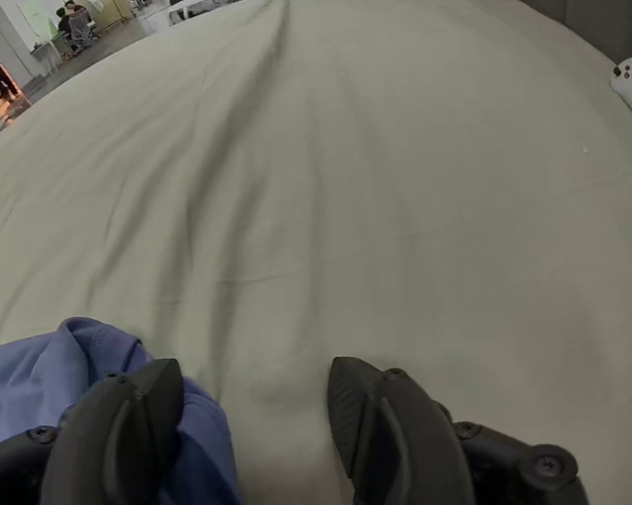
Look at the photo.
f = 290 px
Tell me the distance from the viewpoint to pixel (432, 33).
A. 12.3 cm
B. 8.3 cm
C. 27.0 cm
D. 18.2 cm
C.

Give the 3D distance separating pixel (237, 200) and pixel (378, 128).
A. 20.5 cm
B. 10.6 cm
B.

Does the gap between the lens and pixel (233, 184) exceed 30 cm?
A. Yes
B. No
B.

